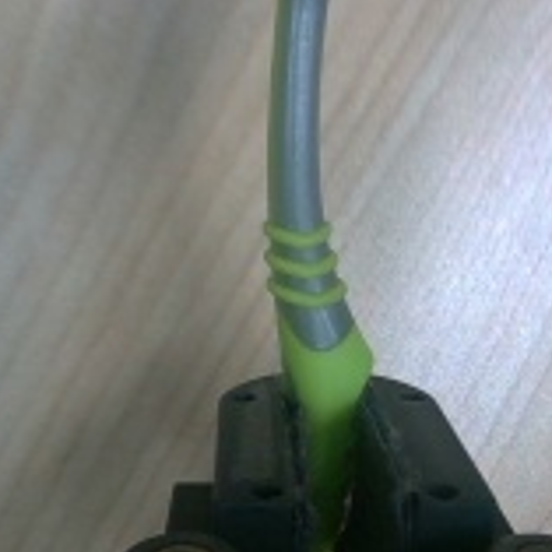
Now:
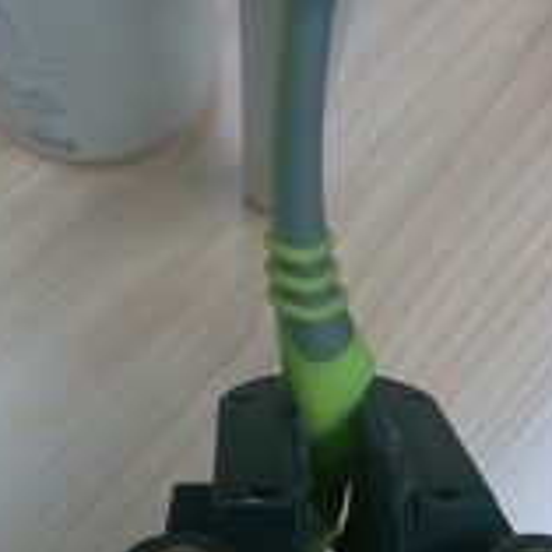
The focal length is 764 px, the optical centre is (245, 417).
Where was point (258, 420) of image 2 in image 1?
on the gripper
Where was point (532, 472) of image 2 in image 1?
[410, 202]
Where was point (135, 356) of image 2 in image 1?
out of view
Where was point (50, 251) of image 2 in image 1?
out of view
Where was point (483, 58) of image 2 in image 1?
out of view
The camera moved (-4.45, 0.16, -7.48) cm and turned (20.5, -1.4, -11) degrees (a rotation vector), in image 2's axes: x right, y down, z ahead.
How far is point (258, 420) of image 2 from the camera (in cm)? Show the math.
In image 1: it moves with the camera, so can't triangulate
Depth by eye ≈ 9.6 cm
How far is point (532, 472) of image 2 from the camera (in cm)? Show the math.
In image 1: (410, 202)
Lens distortion: small
With the camera's turn undone = (410, 202) rotated by (-20.5, 1.4, 11) degrees = (436, 515)
Parallax in x = 436 − 532 = -96 px
Pixels from centre = 436 − 245 = 191 px
Depth = (focal length × move right − pixels from centre × move ahead) ÷ parallax = (764 × (-4.45) − 191 × (-7.48)) ÷ (-96) = (-3399.8 − (-1428.68)) ÷ (-96) = -1971.12 ÷ (-96) = 20.5 cm
